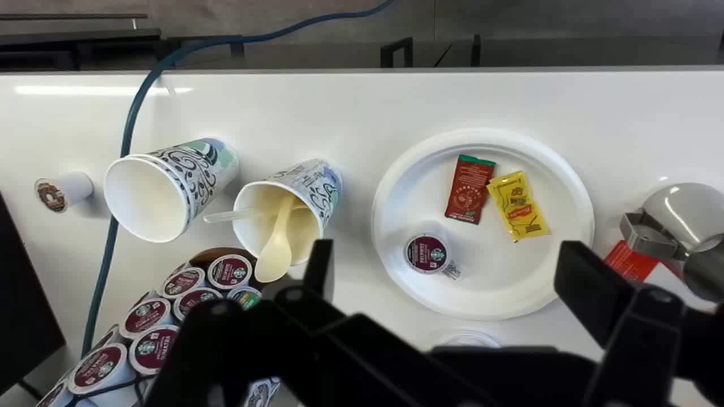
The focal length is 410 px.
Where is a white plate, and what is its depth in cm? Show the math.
Location: (501, 290)
Endpoints: (425, 305), (532, 139)
Apparent span = √((532 − 425)² + (305 − 139)²) = 197 px
Physical span ≈ 22.0 cm
Distance = focal length × physical span ÷ apparent span = 410 × 22.0 ÷ 197 = 45.8 cm
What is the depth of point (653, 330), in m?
0.092
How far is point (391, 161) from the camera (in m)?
0.444
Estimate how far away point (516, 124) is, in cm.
39.7
